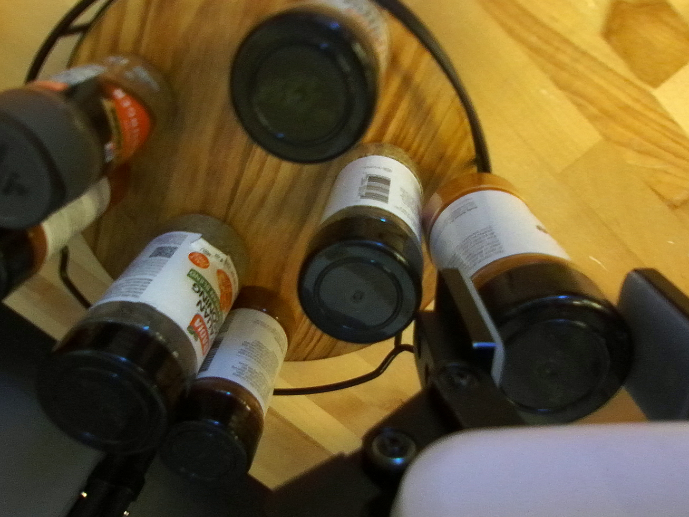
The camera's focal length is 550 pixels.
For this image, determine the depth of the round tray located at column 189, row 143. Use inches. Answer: 11.3 inches
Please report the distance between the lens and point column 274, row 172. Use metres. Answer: 0.290 metres
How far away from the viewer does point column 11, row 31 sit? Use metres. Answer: 0.295 metres
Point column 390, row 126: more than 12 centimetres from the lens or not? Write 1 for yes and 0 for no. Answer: 1
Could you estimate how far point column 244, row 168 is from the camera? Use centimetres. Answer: 29.0 centimetres
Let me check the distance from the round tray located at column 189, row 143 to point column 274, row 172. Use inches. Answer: 1.8 inches
